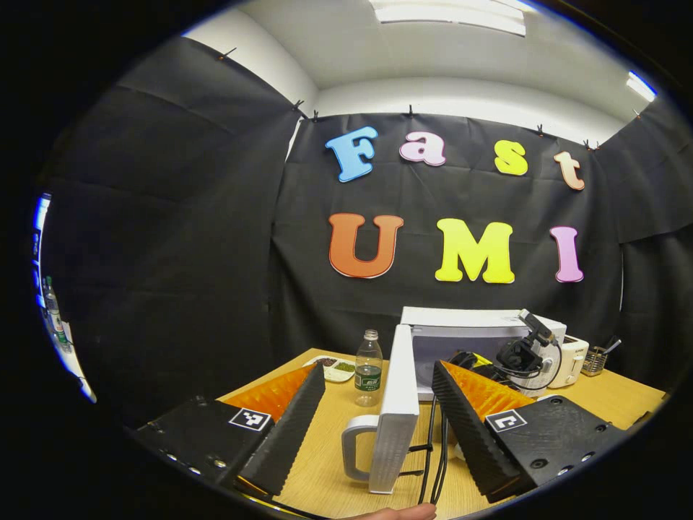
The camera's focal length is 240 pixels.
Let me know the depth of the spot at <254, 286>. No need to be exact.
around 83 cm

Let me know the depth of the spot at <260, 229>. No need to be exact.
around 86 cm

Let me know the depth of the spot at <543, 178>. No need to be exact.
around 73 cm

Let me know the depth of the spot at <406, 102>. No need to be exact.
around 106 cm

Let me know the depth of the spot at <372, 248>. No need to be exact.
around 88 cm

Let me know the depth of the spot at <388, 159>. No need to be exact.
around 94 cm

